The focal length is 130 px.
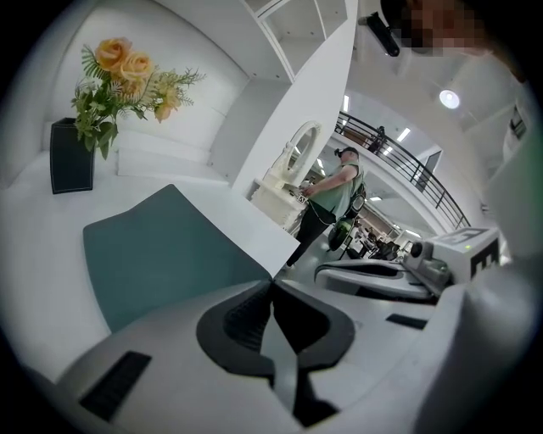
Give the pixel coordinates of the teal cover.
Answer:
[162, 255]

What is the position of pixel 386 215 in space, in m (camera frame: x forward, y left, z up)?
(3.850, -4.352, 0.066)

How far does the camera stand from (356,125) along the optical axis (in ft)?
10.496

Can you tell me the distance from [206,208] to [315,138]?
62.70 inches

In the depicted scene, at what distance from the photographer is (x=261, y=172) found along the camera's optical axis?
1.114m

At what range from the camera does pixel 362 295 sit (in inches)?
3.32

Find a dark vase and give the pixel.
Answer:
(70, 155)

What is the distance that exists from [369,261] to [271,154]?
1.109 meters

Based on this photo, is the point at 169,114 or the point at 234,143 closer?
the point at 169,114

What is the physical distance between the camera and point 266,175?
3.880 feet

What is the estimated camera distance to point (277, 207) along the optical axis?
1.058 metres

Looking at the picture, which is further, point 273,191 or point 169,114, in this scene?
point 273,191

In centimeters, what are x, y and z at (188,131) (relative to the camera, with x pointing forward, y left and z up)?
(44.0, 35.5, 37.4)

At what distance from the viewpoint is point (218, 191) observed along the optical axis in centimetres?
44.1

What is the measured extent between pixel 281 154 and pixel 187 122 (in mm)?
897

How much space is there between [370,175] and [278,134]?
12.896 ft

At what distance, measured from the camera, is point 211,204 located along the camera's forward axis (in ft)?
1.127

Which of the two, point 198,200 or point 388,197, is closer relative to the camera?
point 198,200

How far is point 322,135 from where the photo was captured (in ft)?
4.995
